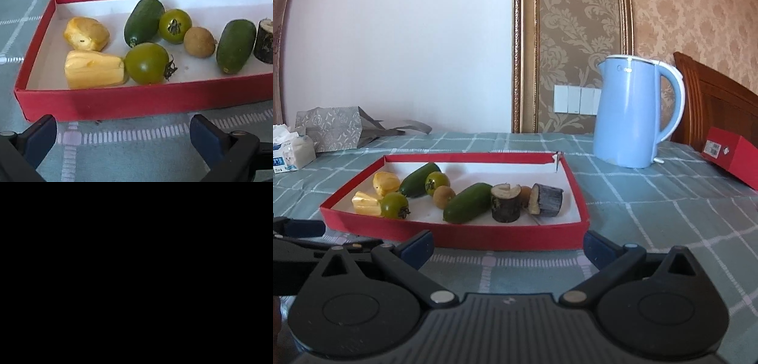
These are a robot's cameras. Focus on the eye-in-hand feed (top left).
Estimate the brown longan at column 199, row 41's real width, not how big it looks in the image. 3.2 cm.
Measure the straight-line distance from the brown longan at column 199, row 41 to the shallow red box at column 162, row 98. 8.4 cm.
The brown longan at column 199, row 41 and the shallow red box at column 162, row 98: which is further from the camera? The brown longan.
